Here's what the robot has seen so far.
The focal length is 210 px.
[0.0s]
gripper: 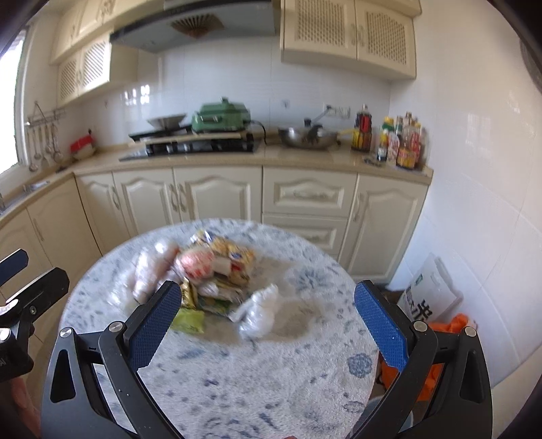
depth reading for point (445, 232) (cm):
66.4
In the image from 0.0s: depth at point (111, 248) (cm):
114.3
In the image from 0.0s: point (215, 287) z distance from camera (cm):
29.5
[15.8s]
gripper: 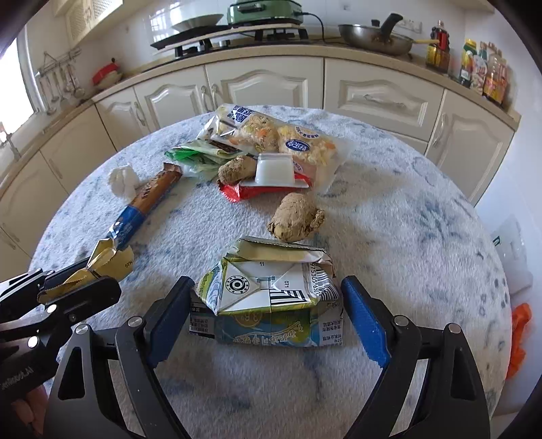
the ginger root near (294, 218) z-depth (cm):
12.0
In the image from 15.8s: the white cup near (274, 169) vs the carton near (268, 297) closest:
carton
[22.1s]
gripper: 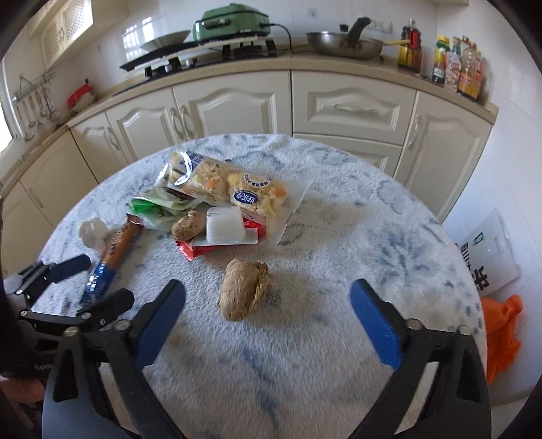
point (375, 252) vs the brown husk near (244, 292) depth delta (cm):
3.1
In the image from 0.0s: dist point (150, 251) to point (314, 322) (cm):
29.3
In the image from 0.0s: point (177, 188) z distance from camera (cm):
88.7
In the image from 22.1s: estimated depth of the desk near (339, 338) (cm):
11.5
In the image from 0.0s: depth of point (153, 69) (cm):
102.8
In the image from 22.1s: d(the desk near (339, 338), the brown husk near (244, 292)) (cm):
7.0
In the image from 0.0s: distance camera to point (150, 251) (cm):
32.2
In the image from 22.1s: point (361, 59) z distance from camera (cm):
52.7
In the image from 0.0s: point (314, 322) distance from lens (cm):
28.1
